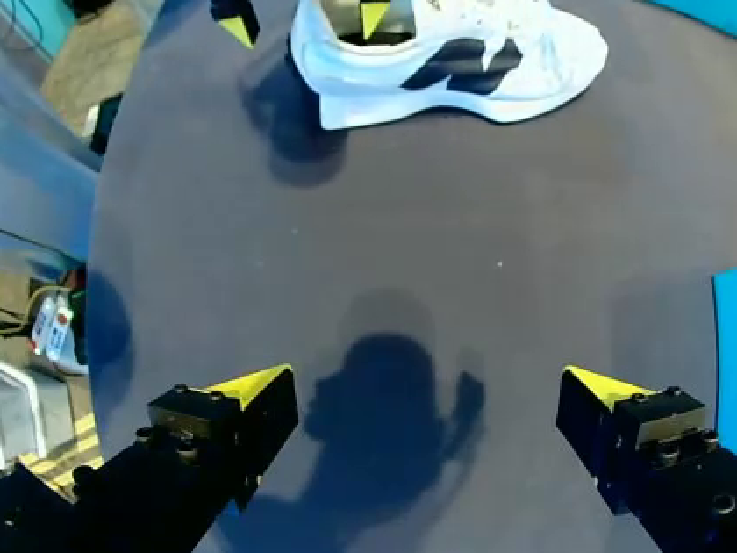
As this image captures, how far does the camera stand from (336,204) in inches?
11.53

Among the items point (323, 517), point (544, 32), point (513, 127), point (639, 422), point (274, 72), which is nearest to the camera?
point (639, 422)

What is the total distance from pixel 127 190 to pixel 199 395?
1.060 ft

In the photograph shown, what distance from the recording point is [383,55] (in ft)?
0.725

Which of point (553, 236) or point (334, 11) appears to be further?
point (553, 236)

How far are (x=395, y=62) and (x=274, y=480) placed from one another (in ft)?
1.099

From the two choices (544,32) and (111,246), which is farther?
(111,246)

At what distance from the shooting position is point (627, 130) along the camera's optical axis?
283 mm

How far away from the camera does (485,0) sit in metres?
0.216

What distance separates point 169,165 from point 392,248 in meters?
0.230

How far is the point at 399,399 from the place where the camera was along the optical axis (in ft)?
0.889

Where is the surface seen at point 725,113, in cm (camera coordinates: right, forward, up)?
(46.1, 27.4, 20.5)

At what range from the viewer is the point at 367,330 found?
0.279 metres

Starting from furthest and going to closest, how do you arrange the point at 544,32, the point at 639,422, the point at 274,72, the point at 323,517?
the point at 274,72 > the point at 323,517 > the point at 544,32 > the point at 639,422

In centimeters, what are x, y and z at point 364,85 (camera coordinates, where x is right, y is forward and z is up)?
(-0.7, 24.4, 13.8)

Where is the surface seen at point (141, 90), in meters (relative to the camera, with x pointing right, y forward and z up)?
(-0.272, 0.327, 0.199)

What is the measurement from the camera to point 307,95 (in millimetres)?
308

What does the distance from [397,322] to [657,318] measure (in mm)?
238

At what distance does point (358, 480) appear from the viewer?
265 mm

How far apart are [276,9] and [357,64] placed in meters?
0.207

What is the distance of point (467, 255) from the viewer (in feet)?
0.920
